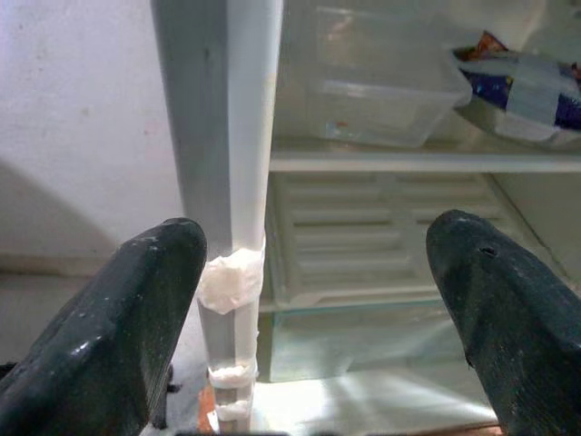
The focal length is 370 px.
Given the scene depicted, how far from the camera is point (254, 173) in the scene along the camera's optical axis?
0.395 feet

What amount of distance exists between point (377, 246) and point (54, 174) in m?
0.601

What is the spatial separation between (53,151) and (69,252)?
0.308 m

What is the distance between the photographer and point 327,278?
357mm

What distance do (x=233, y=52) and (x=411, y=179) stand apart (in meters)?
0.411

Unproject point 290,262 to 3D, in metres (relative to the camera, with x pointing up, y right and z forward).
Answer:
(-0.044, -0.004, 0.365)

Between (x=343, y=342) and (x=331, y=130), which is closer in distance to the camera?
(x=331, y=130)

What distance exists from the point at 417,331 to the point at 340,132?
1.099ft

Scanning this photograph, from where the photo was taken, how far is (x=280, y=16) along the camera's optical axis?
3.55 inches

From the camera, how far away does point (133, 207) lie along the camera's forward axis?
28.73 inches

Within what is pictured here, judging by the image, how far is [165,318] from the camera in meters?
0.076

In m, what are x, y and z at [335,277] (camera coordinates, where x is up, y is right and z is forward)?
(-0.058, 0.041, 0.358)

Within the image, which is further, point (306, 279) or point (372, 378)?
point (372, 378)

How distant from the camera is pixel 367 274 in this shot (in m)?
0.364

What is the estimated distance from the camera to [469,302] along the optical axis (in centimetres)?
8.0

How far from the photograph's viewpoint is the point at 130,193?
27.53 inches

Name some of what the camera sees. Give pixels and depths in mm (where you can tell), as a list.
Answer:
- clear lidded container [371,101]
- pale ribbed cover [371,245]: 387 mm

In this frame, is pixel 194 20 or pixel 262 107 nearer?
pixel 194 20
